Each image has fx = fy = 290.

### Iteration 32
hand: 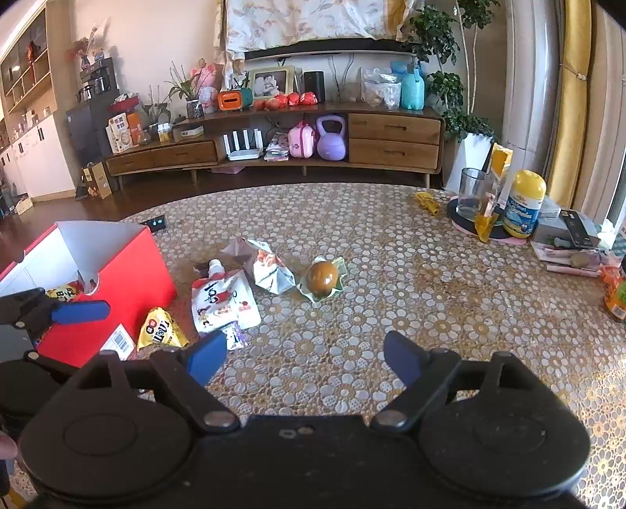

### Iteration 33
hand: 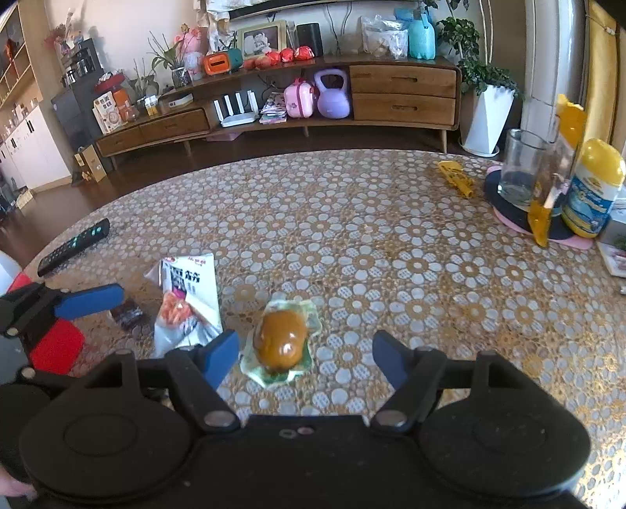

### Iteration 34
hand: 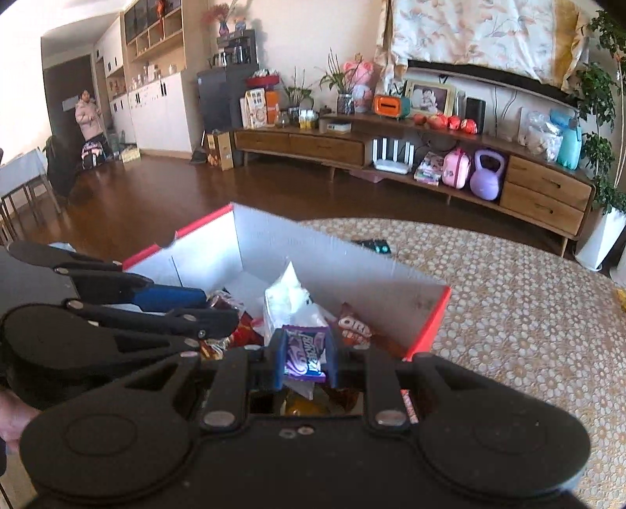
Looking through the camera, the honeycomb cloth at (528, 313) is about 31.7cm away.
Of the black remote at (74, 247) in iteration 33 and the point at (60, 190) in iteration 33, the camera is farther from the point at (60, 190) in iteration 33.
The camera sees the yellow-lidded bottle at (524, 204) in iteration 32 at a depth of 36.0cm.
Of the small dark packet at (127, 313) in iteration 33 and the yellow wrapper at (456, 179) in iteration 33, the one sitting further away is the yellow wrapper.
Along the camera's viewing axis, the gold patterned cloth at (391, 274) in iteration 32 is 36.7cm out.
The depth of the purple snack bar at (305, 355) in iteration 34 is 12.8cm.
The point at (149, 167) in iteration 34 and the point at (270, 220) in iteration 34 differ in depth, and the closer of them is the point at (270, 220) in iteration 34.
